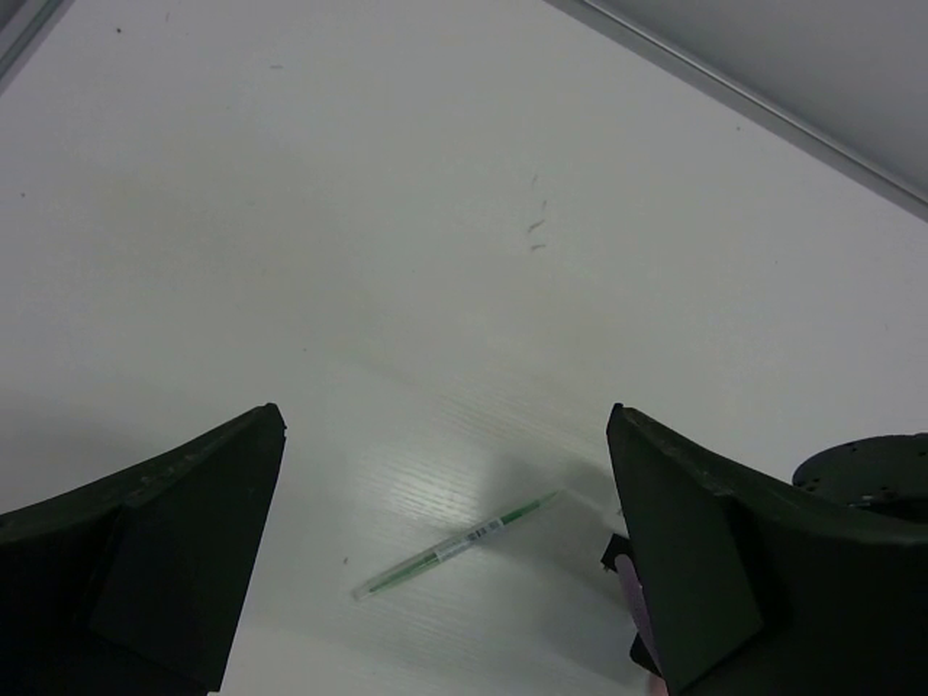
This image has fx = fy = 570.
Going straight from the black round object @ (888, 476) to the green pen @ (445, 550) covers 24 centimetres.
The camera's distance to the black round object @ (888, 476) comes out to 20 centimetres.
